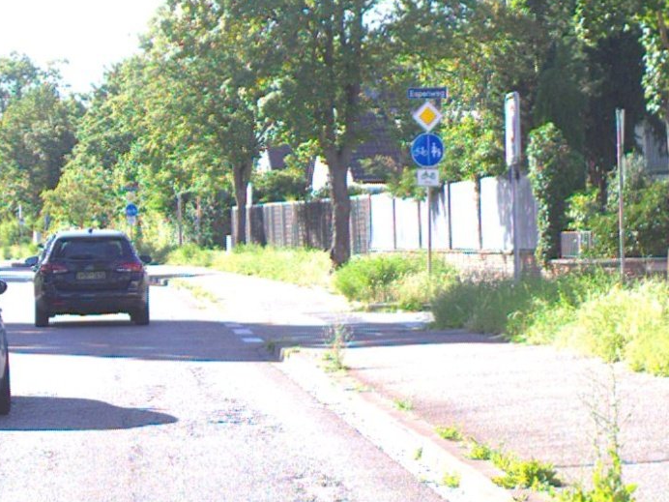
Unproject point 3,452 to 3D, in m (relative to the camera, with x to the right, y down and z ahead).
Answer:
(-2.22, 1.34, 22.17)

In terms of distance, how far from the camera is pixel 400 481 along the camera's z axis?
1987 centimetres

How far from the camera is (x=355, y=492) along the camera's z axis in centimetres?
1924

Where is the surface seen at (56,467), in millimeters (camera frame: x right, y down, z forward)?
(-1758, 1361, 20896)

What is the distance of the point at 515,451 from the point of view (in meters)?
19.7

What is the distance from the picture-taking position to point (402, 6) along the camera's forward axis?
223ft

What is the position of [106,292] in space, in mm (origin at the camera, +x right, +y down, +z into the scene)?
(-3413, 627, 49614)

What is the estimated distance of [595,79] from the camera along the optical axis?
67.3 meters

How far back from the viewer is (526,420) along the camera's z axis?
22.7 m

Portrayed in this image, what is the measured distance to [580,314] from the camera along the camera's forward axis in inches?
1366

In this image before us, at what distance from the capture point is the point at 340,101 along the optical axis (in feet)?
225

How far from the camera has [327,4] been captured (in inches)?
2658
